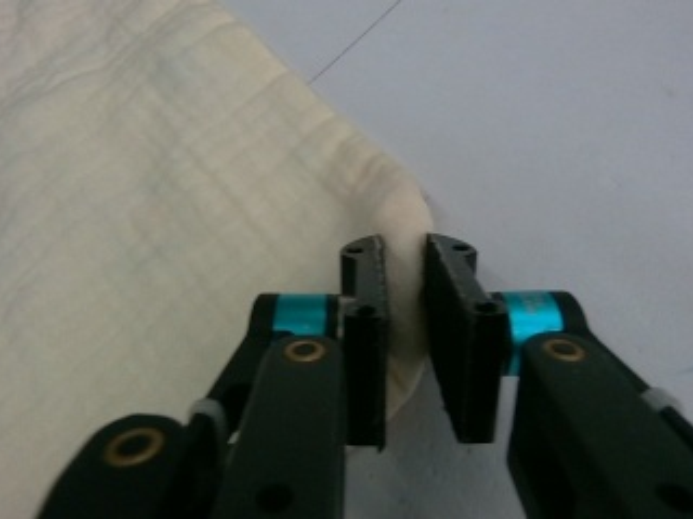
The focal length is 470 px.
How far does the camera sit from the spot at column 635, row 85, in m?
Roughly 0.128 metres.
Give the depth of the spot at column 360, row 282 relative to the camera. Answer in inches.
Roughly 3.2 inches.
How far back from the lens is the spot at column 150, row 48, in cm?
Roughly 16.2 centimetres.
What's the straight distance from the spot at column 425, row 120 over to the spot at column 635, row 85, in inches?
Roughly 2.3 inches.
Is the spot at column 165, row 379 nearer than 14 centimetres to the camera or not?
Yep.
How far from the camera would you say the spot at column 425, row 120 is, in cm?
Roughly 13.3 centimetres.
